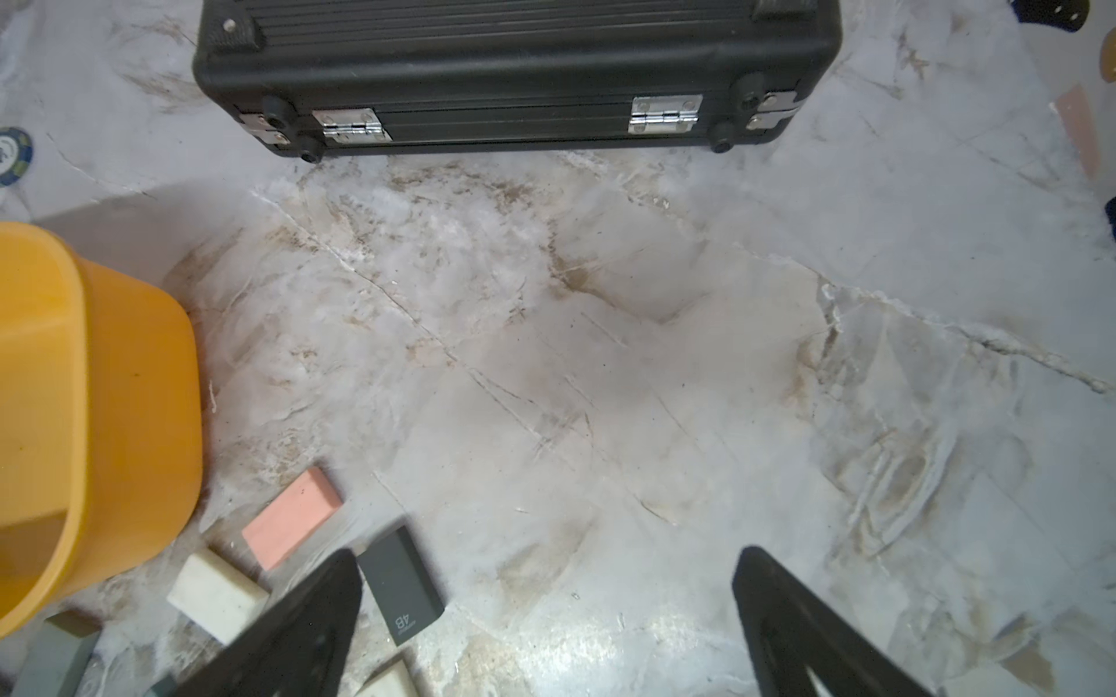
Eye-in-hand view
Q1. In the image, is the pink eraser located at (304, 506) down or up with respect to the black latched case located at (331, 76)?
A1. down

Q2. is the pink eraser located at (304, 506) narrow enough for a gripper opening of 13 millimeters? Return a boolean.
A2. false

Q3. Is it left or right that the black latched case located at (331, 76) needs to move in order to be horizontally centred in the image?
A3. right

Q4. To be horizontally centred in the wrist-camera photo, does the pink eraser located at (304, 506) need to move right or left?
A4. right

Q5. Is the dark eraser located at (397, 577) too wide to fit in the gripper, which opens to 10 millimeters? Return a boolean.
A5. true

